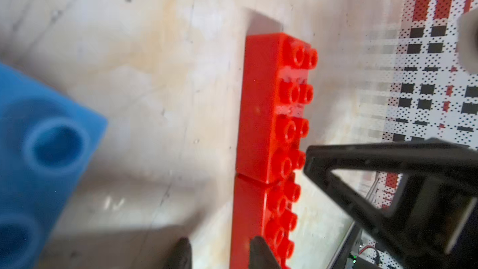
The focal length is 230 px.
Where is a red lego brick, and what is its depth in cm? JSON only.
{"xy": [281, 59], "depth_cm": 9.5}
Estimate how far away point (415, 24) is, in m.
0.475
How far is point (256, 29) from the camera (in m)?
0.108
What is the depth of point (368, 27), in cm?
26.9
